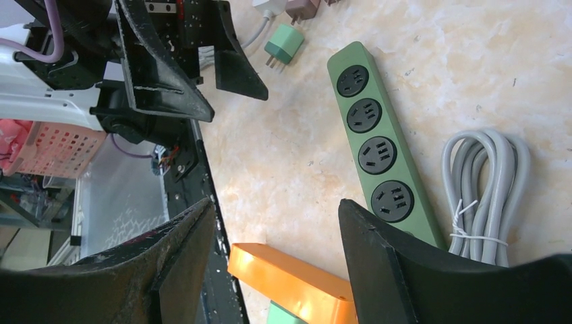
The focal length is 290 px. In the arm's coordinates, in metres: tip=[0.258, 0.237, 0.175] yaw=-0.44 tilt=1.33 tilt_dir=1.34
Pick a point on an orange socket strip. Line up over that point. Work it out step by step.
Orange socket strip: at (312, 293)
Spot straight below the gripper: (389, 239)
Offset right in the image ≈ -0.053 m
Offset up in the image ≈ -0.046 m
Image right, in the arm's axes = (cos(yaw), sin(yaw)) = (cos(-0.44), sin(-0.44)) = (0.905, -0.426)
Image up, in the arm's axes = (-sin(yaw), cos(yaw)) = (0.426, 0.905)
Move = offset right · image right + offset up · image up = -0.053 · (0.905, -0.426) + (-0.046) · (0.426, 0.905) = (-0.068, -0.019) m
Goal = tip + move = (0.258, 0.237) + (-0.068, -0.019) = (0.190, 0.218) m
Distance to move = √((-0.068)² + (-0.019)²) = 0.071 m
Lined up before moving (within 0.02 m)? 0.071 ≥ 0.02, so no
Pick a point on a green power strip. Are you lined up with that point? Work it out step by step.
Green power strip: at (392, 185)
Spot straight below the gripper: (389, 239)
Offset right in the image ≈ 0.018 m
Offset up in the image ≈ 0.038 m
Image right, in the arm's axes = (cos(yaw), sin(yaw)) = (cos(-0.44), sin(-0.44)) = (0.905, -0.426)
Image up, in the arm's axes = (-sin(yaw), cos(yaw)) = (0.426, 0.905)
Move = offset right · image right + offset up · image up = 0.018 · (0.905, -0.426) + 0.038 · (0.426, 0.905) = (0.032, 0.027) m
Goal = tip + move = (0.258, 0.237) + (0.032, 0.027) = (0.290, 0.264) m
Distance to move = √(0.032² + 0.027²) = 0.042 m
Lined up (within 0.02 m)? 0.042 ≥ 0.02, so no
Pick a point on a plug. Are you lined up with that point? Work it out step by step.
Plug: at (287, 40)
Spot straight below the gripper: (389, 239)
Offset right in the image ≈ -0.096 m
Offset up in the image ≈ 0.271 m
Image right, in the arm's axes = (cos(yaw), sin(yaw)) = (cos(-0.44), sin(-0.44)) = (0.905, -0.426)
Image up, in the arm's axes = (-sin(yaw), cos(yaw)) = (0.426, 0.905)
Move = offset right · image right + offset up · image up = -0.096 · (0.905, -0.426) + 0.271 · (0.426, 0.905) = (0.029, 0.286) m
Goal = tip + move = (0.258, 0.237) + (0.029, 0.286) = (0.287, 0.523) m
Distance to move = √(0.029² + 0.286²) = 0.287 m
Lined up (within 0.02 m)? 0.287 ≥ 0.02, so no
